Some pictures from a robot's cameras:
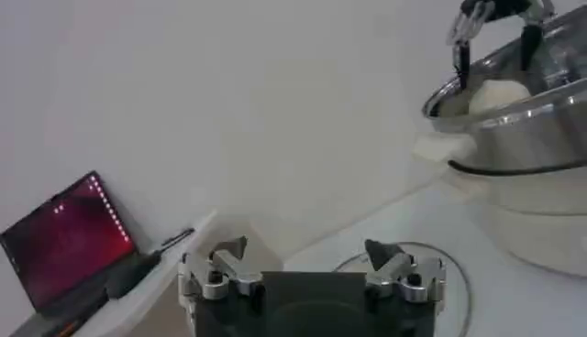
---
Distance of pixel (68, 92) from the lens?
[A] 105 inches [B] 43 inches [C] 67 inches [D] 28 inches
[D] 28 inches
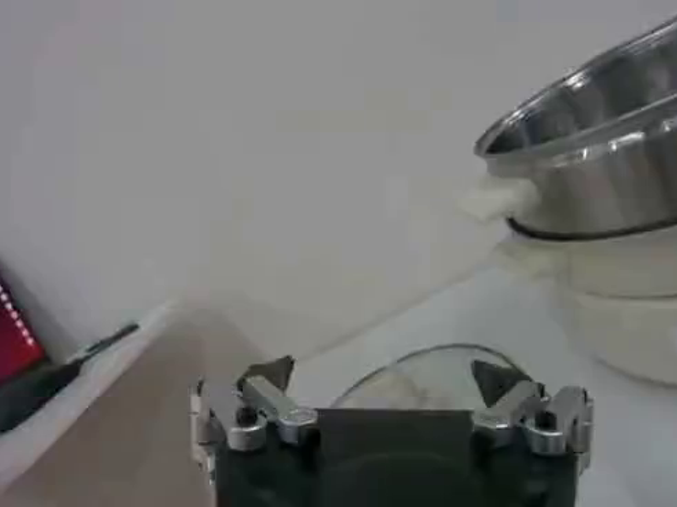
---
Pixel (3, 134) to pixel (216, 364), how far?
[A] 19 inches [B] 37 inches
[A] 19 inches
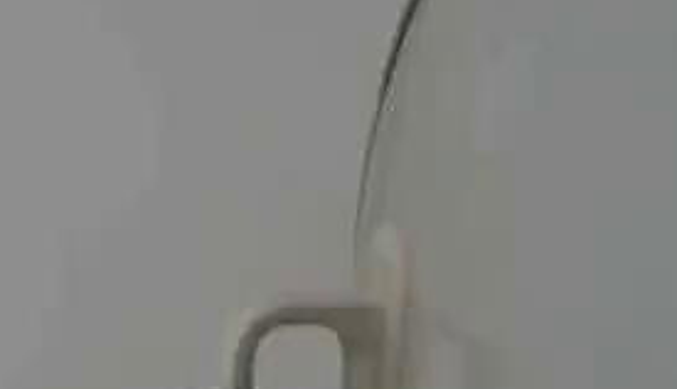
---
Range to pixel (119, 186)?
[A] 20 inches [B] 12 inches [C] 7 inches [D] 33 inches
[A] 20 inches
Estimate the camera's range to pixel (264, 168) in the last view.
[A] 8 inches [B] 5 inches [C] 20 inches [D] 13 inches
[C] 20 inches
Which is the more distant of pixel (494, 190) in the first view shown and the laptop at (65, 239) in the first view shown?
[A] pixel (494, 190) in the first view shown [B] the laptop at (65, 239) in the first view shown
[B] the laptop at (65, 239) in the first view shown
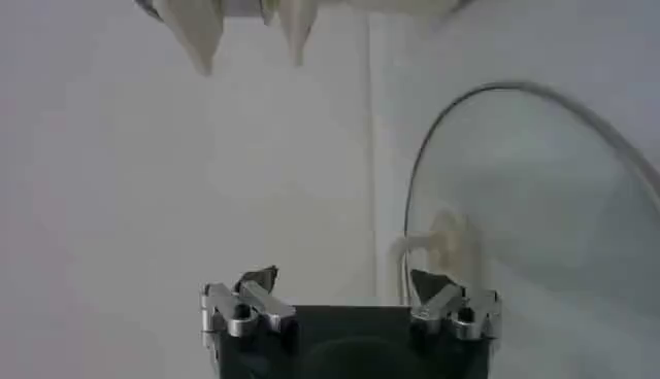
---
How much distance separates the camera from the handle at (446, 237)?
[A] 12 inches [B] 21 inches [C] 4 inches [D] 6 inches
[A] 12 inches
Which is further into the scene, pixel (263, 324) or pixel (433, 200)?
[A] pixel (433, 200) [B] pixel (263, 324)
[A] pixel (433, 200)
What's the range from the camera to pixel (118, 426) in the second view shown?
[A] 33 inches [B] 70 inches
[A] 33 inches
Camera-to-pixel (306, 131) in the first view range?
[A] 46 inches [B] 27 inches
[B] 27 inches
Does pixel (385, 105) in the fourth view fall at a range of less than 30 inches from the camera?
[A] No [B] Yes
[B] Yes
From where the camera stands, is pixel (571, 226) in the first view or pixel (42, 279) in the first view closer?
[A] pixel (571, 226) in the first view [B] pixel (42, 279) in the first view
[A] pixel (571, 226) in the first view
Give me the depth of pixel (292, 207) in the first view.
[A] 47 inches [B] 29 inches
[B] 29 inches
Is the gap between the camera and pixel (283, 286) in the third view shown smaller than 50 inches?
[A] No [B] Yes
[B] Yes
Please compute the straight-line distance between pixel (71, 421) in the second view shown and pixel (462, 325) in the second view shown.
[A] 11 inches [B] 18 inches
[B] 18 inches
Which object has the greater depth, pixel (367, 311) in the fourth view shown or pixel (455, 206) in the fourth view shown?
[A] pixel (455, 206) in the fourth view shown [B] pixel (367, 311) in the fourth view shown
[A] pixel (455, 206) in the fourth view shown
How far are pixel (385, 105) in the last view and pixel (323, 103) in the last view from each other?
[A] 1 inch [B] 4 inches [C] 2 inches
[B] 4 inches
